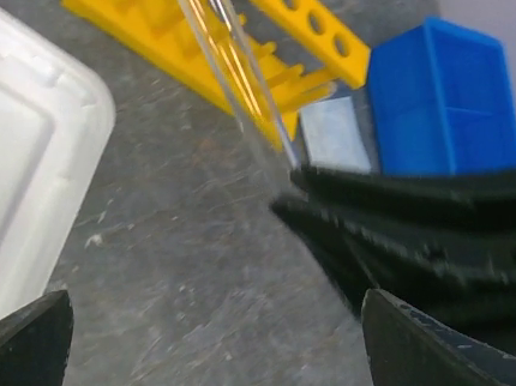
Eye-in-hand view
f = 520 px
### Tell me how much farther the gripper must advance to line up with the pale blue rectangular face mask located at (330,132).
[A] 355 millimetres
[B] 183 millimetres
A

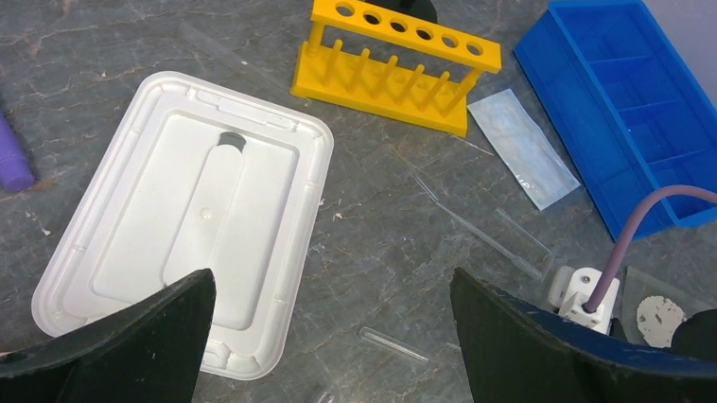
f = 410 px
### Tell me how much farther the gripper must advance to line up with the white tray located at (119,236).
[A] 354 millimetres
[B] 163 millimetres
B

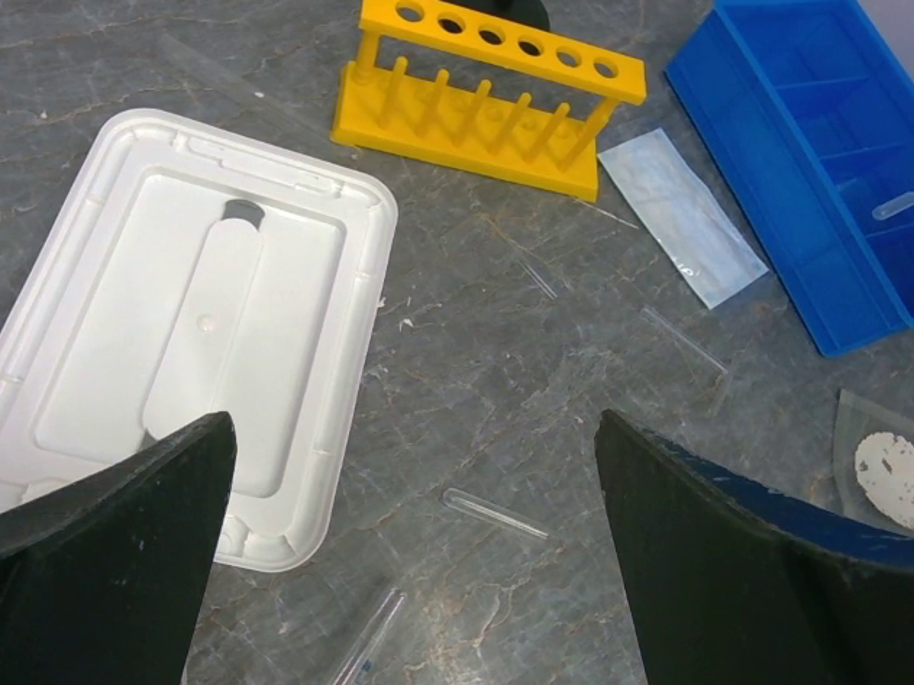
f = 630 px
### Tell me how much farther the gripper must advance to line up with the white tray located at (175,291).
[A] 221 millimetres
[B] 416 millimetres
A

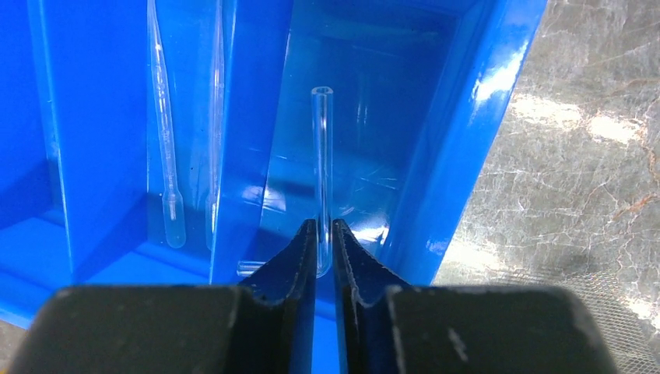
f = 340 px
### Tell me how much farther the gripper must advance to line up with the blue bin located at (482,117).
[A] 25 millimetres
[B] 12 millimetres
B

